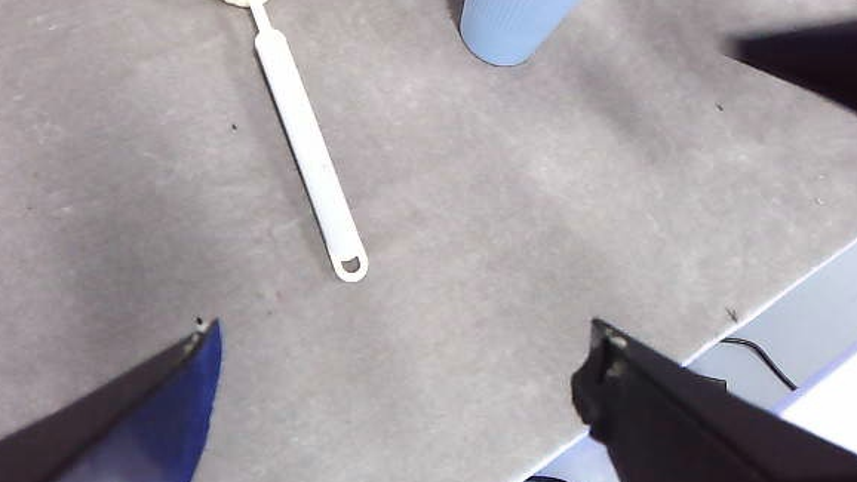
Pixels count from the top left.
Question: Q: lateral offset of the brush from the end effector's fingertips. Round it.
Answer: 3 in left

Question: if the hand moves 8 in straight ahead, does it still fall short of the brush
Yes or no?
Answer: yes

